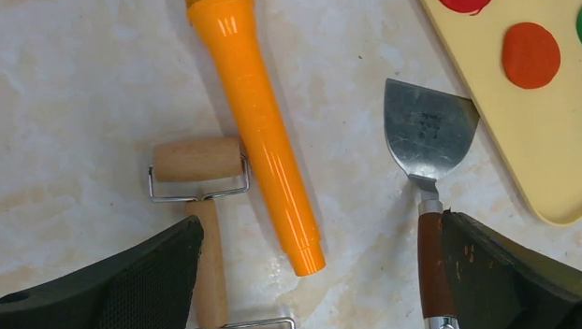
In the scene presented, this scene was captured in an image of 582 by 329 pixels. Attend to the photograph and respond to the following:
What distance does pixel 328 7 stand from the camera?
1.095 feet

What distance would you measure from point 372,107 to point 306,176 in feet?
0.264

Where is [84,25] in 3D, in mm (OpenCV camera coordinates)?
(-151, -102, 311)

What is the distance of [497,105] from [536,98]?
0.137ft

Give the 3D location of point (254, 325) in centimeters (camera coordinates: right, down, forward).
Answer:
(-2.7, 12.3, 30.8)

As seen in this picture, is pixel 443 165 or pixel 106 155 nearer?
pixel 106 155

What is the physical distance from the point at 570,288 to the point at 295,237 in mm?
219

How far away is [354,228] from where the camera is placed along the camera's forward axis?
0.324 meters

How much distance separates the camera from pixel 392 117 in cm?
33.3

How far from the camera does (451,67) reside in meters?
0.344

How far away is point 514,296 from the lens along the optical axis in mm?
90

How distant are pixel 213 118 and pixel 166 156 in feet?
0.170

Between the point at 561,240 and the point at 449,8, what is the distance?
0.234 meters

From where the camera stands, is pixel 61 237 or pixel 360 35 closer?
pixel 61 237

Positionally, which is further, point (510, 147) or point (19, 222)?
point (510, 147)

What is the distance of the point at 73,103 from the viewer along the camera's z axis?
1.005ft

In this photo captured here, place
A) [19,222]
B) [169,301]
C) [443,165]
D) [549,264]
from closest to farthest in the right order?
[549,264]
[169,301]
[19,222]
[443,165]

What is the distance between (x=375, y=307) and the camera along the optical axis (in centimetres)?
32.2

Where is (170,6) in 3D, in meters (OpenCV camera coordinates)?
(-0.091, -0.121, 0.319)

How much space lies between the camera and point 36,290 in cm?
8.6

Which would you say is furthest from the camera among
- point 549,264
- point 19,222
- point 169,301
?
point 19,222

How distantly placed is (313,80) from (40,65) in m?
0.199

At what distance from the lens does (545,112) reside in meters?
0.350
